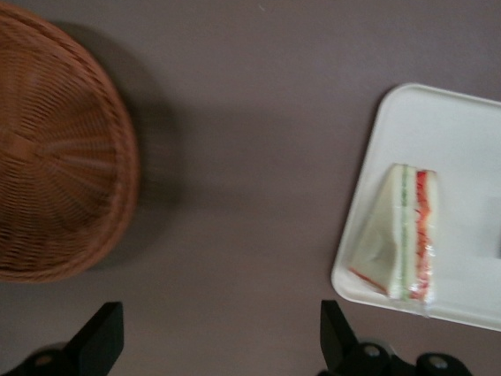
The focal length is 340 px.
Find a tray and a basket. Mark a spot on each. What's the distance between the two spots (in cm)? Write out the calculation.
Tray: pixel (486, 148), depth ≈ 38.0 cm
Basket: pixel (62, 167), depth ≈ 38.9 cm
Gap in the image plane ≈ 47.9 cm
Depth gap = 38.9 − 38.0 = 0.9 cm
Distance = √(gap in the image plane² + depth gap²) = √(47.9² + 0.9²) = 47.9 cm
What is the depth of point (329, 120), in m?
0.381
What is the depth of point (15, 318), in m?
0.458
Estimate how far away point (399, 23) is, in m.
0.354
